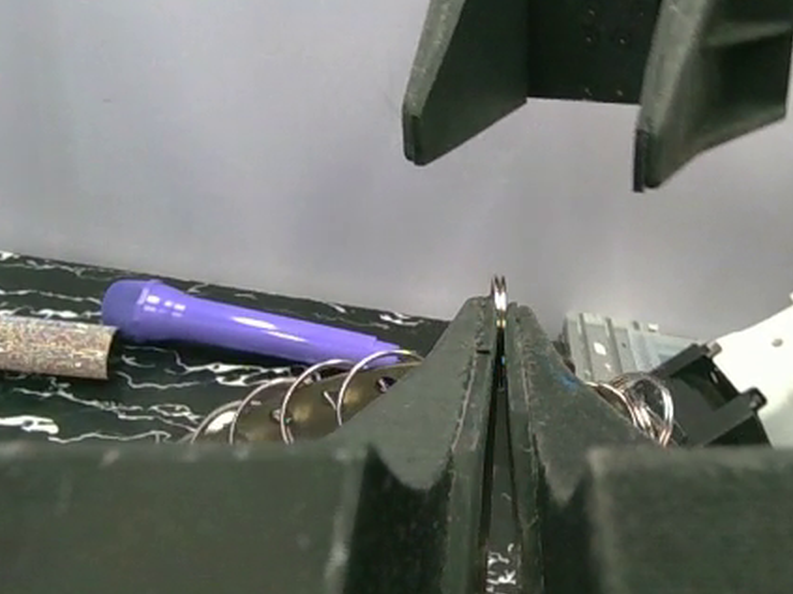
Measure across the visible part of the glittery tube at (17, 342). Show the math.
Actual size ≈ 3.7 cm
Endpoints: (15, 370), (19, 318)
Apparent size = √((19 - 15)² + (370 - 318)²) = 52 px
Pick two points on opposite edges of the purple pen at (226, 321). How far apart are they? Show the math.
Actual size ≈ 21.6 cm
Endpoints: (104, 306), (383, 341)
Apparent size = √((383 - 104)² + (341 - 306)²) = 281 px
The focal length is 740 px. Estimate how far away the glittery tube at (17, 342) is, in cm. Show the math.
Distance from the camera = focal length × actual size / apparent size = 740 × 3.7 / 52 = 52.7 cm
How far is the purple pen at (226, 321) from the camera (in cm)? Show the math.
Distance from the camera = focal length × actual size / apparent size = 740 × 21.6 / 281 = 56.9 cm
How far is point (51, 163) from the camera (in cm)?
65.7
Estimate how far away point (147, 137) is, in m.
0.64
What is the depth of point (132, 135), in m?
0.64
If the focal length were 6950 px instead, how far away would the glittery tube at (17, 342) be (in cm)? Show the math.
Distance from the camera = focal length × actual size / apparent size = 6950 × 3.7 / 52 = 494.5 cm
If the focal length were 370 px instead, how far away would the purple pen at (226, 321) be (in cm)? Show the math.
Distance from the camera = focal length × actual size / apparent size = 370 × 21.6 / 281 = 28.4 cm
